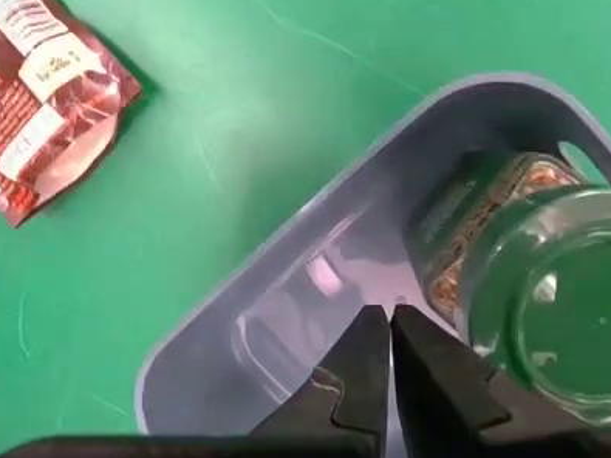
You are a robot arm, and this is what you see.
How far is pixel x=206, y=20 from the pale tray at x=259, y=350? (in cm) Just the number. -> 13
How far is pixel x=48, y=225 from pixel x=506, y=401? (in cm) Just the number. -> 20
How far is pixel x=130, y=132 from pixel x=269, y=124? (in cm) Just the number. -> 5
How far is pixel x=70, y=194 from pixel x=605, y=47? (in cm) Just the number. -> 21
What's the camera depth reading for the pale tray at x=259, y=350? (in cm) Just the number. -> 20
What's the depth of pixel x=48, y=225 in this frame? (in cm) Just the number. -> 21
